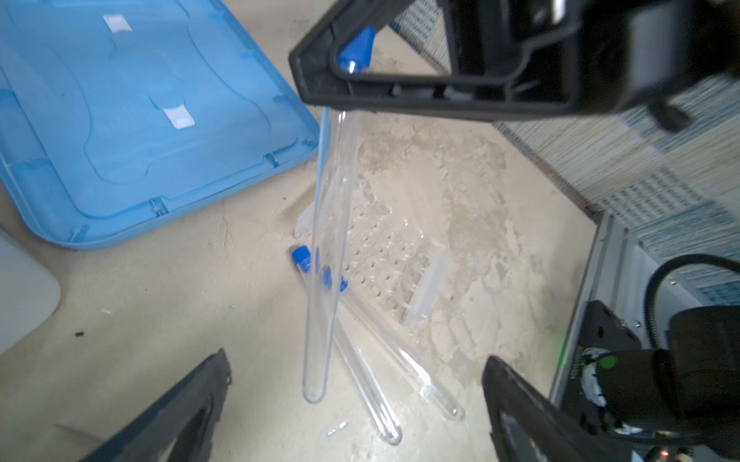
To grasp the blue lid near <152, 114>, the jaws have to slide left.
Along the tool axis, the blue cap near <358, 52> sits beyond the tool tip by 4 cm.
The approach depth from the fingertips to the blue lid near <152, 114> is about 21 cm.
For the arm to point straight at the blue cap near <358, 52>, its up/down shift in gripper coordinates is 10 cm up.
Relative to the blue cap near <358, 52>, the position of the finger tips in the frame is lower.
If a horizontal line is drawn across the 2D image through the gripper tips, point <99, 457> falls below it.
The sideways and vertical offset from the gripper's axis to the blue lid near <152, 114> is 19 cm left and 6 cm up.
